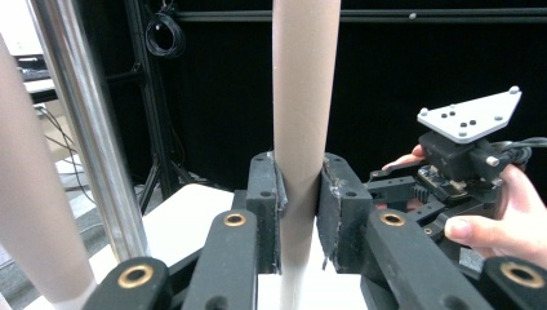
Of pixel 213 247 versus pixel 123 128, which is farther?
pixel 123 128

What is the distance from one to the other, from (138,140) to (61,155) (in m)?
0.39

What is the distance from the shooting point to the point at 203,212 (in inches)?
22.77

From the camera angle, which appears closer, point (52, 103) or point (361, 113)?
point (361, 113)

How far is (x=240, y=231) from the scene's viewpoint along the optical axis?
2.55 inches

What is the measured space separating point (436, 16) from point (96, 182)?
1046mm

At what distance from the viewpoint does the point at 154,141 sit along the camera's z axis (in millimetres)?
1344

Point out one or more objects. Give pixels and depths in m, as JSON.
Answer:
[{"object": "steel pole", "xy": [90, 129], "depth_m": 0.118}, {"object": "clamped skimmer handle", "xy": [303, 110], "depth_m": 0.082}]

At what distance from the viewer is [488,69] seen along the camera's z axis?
86.9cm

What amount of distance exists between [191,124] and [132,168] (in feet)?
1.24

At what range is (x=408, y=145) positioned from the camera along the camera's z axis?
3.414 ft

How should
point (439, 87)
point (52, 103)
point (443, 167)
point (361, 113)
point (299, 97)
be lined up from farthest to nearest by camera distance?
point (52, 103) → point (361, 113) → point (439, 87) → point (443, 167) → point (299, 97)

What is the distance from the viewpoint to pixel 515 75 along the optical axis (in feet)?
2.79

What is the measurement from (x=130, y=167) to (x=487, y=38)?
1.53 metres

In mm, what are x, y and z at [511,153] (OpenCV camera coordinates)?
(168, -1, 195)

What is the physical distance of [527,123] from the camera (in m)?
0.88

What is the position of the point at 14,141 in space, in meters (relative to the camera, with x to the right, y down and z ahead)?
(-0.065, -0.003, 0.071)

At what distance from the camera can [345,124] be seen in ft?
3.63
